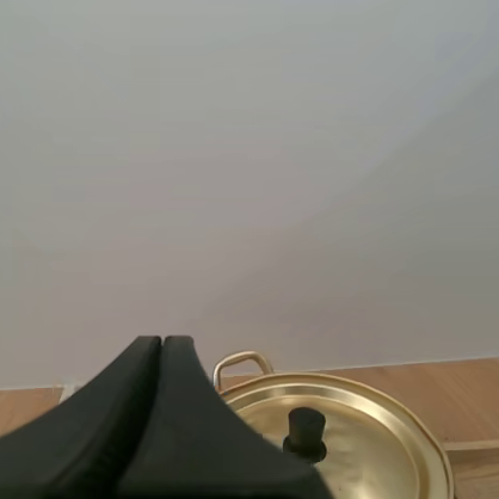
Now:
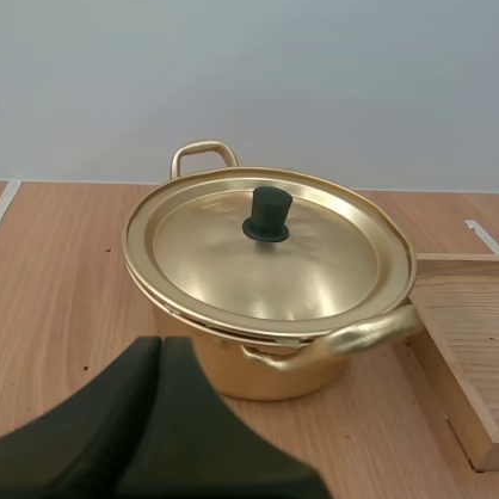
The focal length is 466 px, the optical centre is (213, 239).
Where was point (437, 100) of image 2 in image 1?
[449, 279]
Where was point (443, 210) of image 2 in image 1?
[480, 381]
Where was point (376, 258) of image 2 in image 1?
[414, 469]
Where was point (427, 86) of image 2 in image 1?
[437, 268]
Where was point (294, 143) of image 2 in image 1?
[323, 330]
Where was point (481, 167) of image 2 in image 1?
out of view
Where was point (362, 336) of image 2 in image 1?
out of view
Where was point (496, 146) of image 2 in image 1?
out of view
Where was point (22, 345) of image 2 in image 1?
out of view
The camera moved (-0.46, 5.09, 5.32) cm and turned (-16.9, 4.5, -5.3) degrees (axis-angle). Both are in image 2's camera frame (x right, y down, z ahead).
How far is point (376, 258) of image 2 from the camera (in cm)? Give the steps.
Same point in image 1: (414, 469)
Lens distortion: small
Corrected for the turn = (414, 469) rotated by (16.9, -4.5, 5.3) degrees = (342, 326)
Shift in y = 326 - 258 = 68 px
Pixels from centre = 326 - 239 = 87 px
Depth = (focal length * move down - pixels from centre * move ahead) / shift = (466 * 5.09 - 87 * 5.32) / 68 = (2371.94 - 462.84) / 68 = 1909.1 / 68 = 28.1 cm
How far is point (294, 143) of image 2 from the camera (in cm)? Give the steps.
Same point in image 1: (323, 330)
Lens distortion: small
Corrected for the turn = (323, 330) rotated by (16.9, -4.5, 5.3) degrees = (281, 199)
Shift in y = 199 - 143 = 56 px
Pixels from centre = 199 - 239 = -40 px
Depth = (focal length * move down - pixels from centre * move ahead) / shift = (466 * 5.09 - (-40) * 5.32) / 56 = (2371.94 - (-212.8)) / 56 = 2584.74 / 56 = 46.2 cm
